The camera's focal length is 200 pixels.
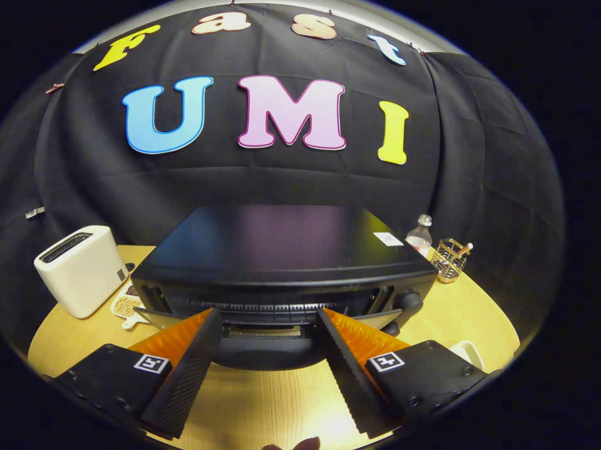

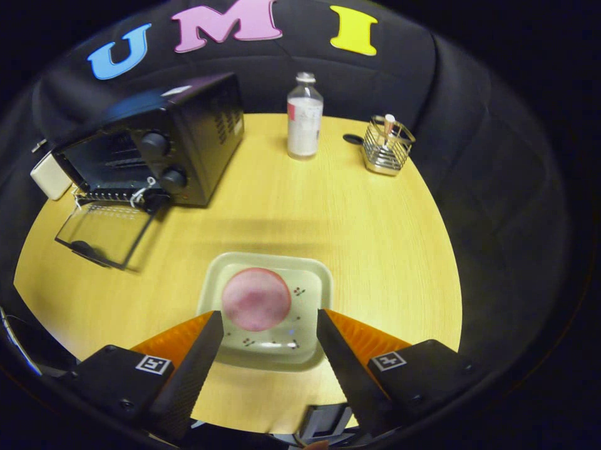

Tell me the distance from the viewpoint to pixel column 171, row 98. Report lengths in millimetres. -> 151 mm
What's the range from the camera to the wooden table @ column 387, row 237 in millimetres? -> 285 mm
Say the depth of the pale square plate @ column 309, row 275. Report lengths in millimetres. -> 244 mm
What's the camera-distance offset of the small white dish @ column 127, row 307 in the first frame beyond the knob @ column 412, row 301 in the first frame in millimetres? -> 73 mm
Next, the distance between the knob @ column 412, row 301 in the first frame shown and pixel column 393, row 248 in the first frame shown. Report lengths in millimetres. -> 79 mm
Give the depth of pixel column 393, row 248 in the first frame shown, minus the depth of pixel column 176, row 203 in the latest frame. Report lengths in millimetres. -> -67 mm
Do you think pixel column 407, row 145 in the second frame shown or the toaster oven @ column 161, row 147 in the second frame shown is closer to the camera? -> the toaster oven @ column 161, row 147 in the second frame shown
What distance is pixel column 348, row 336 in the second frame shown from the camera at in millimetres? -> 101 mm
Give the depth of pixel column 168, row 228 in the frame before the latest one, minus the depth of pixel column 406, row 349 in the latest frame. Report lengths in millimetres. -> 561 mm
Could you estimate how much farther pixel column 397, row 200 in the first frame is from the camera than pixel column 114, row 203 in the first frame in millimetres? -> 281 mm
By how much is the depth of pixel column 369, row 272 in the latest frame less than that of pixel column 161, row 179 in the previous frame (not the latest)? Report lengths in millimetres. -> 307 mm
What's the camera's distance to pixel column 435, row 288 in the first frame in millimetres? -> 413 mm
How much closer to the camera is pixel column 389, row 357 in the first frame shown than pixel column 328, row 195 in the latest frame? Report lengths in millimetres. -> 263 mm
